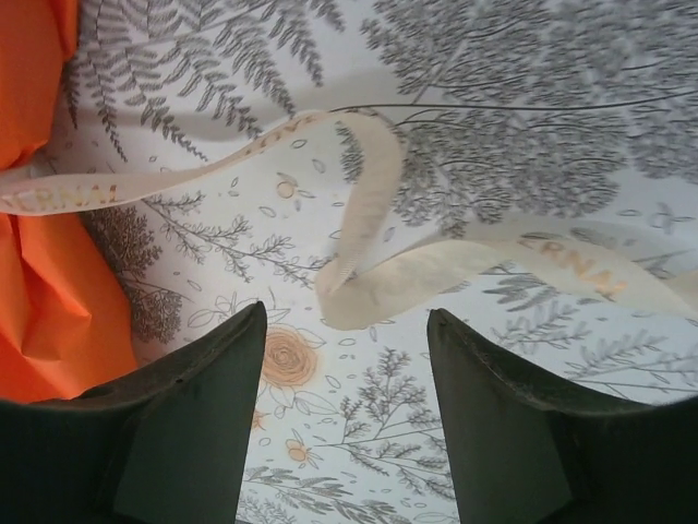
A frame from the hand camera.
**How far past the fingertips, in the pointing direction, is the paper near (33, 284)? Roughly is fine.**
3cm

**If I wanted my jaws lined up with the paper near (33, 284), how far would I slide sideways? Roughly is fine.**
13cm to the left

